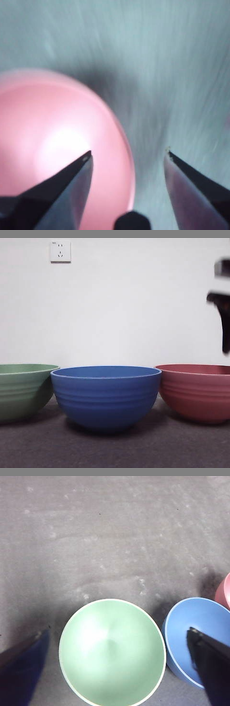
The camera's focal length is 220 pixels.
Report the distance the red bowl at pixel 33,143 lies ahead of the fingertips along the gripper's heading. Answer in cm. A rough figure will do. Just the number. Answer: 8
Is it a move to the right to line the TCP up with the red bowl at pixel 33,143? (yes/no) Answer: No.
